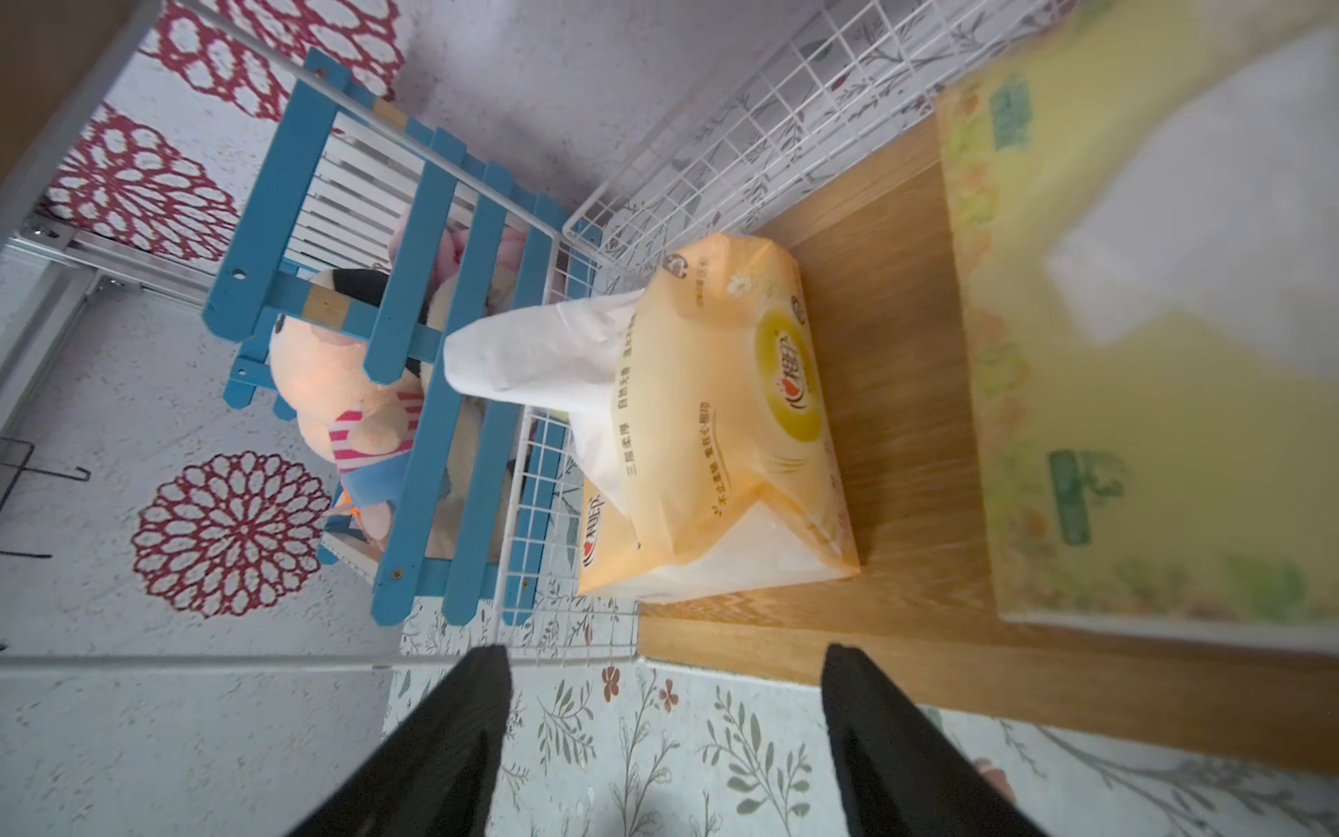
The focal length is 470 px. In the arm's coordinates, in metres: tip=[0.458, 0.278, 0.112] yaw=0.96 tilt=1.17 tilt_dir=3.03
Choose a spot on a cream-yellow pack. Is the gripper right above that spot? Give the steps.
Cream-yellow pack: at (723, 406)
Going straight down, the gripper lands at: (892, 676)
Error right in the image ≈ -0.005 m
Error up in the image ≈ 0.070 m
Image right, in the arm's axes = (cos(yaw), sin(yaw)) = (cos(0.96), sin(0.96)) = (0.574, 0.819)
Image up, in the arm's axes = (-sin(yaw), cos(yaw)) = (-0.819, 0.574)
Move = error right × image right + error up × image up = -0.005 × (0.574, 0.819) + 0.070 × (-0.819, 0.574) = (-0.060, 0.036) m
Target = tip + move = (0.458, 0.278) + (-0.060, 0.036) = (0.398, 0.314) m
Length of the move = √((-0.060)² + 0.036²) = 0.070 m
Lined up (within 0.02 m)? 0.070 ≥ 0.02, so no
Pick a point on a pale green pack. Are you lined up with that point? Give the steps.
Pale green pack: at (1159, 399)
Going straight down, the gripper lands at: (892, 676)
Error right in the image ≈ 0.083 m
Error up in the image ≈ 0.038 m
Image right, in the arm's axes = (cos(yaw), sin(yaw)) = (cos(0.96), sin(0.96)) = (0.574, 0.819)
Image up, in the arm's axes = (-sin(yaw), cos(yaw)) = (-0.819, 0.574)
Move = error right × image right + error up × image up = 0.083 × (0.574, 0.819) + 0.038 × (-0.819, 0.574) = (0.017, 0.090) m
Target = tip + move = (0.458, 0.278) + (0.017, 0.090) = (0.475, 0.368) m
Length of the move = √(0.017² + 0.090²) = 0.092 m
Lined up (within 0.02 m)? 0.092 ≥ 0.02, so no
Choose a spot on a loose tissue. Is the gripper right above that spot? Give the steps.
Loose tissue: at (521, 353)
Going straight down, the gripper lands at: (892, 676)
Error right in the image ≈ -0.076 m
Error up in the image ≈ 0.105 m
Image right, in the arm's axes = (cos(yaw), sin(yaw)) = (cos(0.96), sin(0.96)) = (0.574, 0.819)
Image up, in the arm's axes = (-sin(yaw), cos(yaw)) = (-0.819, 0.574)
Move = error right × image right + error up × image up = -0.076 × (0.574, 0.819) + 0.105 × (-0.819, 0.574) = (-0.130, -0.002) m
Target = tip + move = (0.458, 0.278) + (-0.130, -0.002) = (0.328, 0.276) m
Length of the move = √((-0.130)² + (-0.002)²) = 0.130 m
Lined up (within 0.02 m)? 0.130 ≥ 0.02, so no
